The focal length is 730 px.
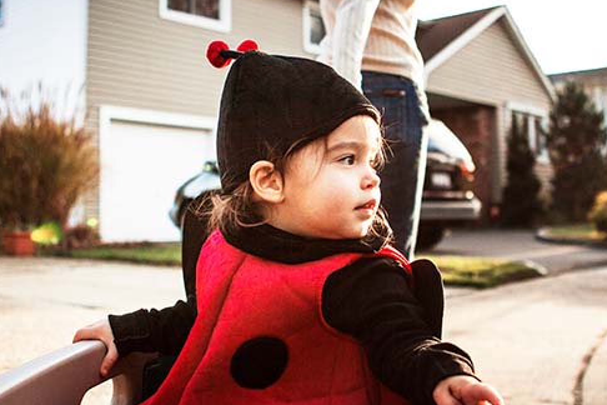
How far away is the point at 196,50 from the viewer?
13457 millimetres

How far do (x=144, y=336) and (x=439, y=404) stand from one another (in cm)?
69

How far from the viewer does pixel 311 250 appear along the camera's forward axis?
1389 millimetres

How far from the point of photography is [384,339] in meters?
1.24

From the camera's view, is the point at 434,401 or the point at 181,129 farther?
the point at 181,129

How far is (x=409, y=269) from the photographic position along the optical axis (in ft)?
4.64

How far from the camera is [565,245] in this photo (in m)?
11.3

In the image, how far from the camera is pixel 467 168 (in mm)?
4768

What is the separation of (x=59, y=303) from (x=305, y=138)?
3.49 m

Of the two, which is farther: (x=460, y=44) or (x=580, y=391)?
(x=460, y=44)

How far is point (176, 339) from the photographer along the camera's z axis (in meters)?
1.56

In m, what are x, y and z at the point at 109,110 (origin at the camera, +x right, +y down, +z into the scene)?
(-3.20, -1.53, 12.22)

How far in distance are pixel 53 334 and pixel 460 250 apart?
7.69 meters

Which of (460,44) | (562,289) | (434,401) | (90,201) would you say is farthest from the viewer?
(460,44)

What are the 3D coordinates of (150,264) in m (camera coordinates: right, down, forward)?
(-1.55, 0.62, 7.59)

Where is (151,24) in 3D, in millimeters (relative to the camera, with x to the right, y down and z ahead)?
(-2655, -3136, 12861)

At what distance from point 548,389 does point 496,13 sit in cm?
1712

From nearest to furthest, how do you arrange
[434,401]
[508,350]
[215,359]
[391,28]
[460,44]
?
[434,401] → [215,359] → [391,28] → [508,350] → [460,44]

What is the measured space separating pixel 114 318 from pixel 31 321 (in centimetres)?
244

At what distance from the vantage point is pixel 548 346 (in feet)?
11.4

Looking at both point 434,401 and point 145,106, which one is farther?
point 145,106

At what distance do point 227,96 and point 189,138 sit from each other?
39.6 ft

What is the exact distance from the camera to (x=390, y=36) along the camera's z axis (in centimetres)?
250
